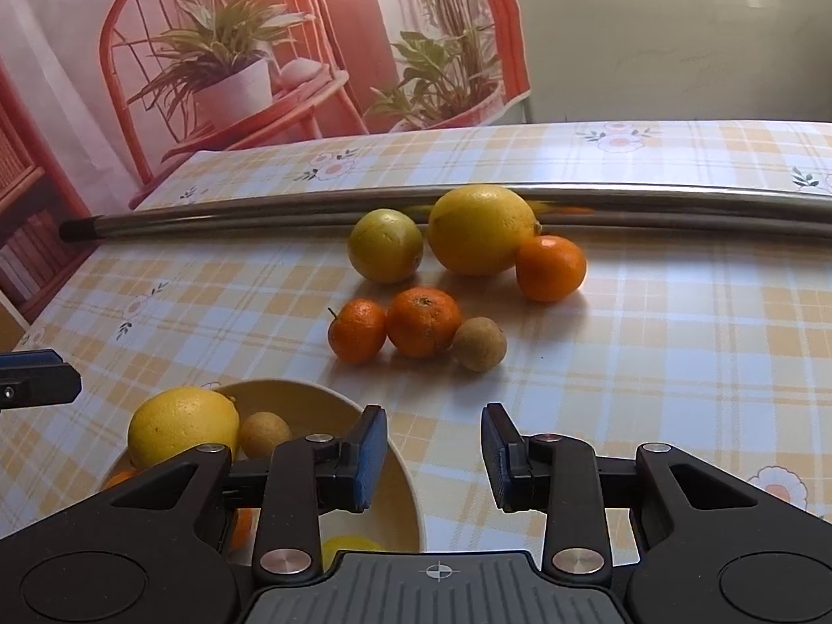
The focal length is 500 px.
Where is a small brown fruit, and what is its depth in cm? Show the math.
Pixel: (480, 345)
Edges: (460, 325), (499, 364)
Size in pixels = √((499 - 460)² + (364 - 325)²) = 55 px
Actual size ≈ 2.6 cm
Distance = focal length · actual size / size in pixels = 500 · 2.6 / 55 = 23.6 cm
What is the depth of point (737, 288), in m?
0.239
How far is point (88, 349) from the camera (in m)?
0.362
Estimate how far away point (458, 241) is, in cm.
27.7
